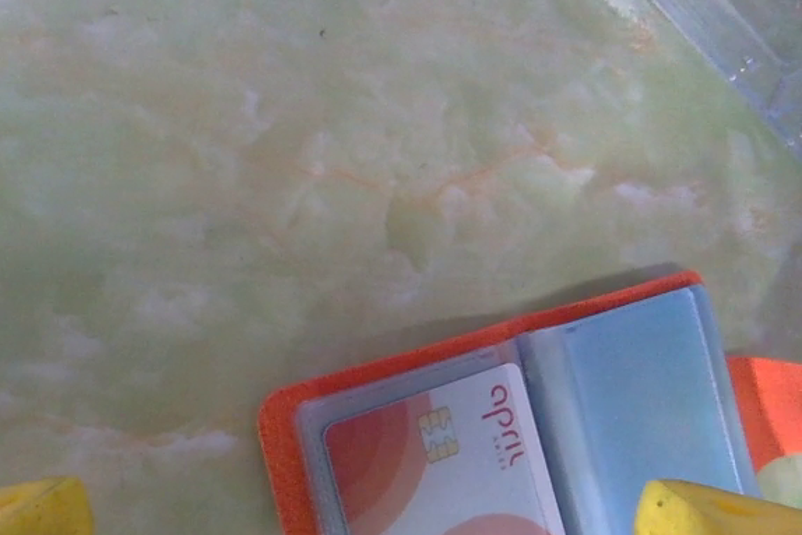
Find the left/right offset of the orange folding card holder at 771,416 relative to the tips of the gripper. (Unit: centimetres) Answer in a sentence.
Centering the tool tip on the orange folding card holder at 771,416 calls for a sideways translation of 13.7 centimetres right.
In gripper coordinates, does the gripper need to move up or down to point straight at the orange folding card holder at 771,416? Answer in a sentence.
In the tool frame, the vertical direction toward the orange folding card holder at 771,416 is down.
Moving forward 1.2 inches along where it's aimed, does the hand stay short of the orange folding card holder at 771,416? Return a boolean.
True
